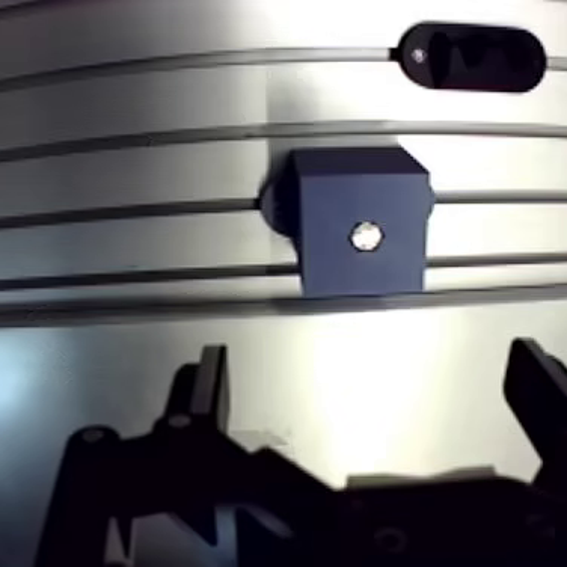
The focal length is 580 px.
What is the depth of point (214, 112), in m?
0.362
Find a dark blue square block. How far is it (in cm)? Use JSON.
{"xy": [361, 184], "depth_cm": 31.6}
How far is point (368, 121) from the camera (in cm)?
37.2
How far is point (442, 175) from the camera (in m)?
0.384
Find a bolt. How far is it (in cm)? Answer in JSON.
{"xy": [365, 237], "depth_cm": 32.8}
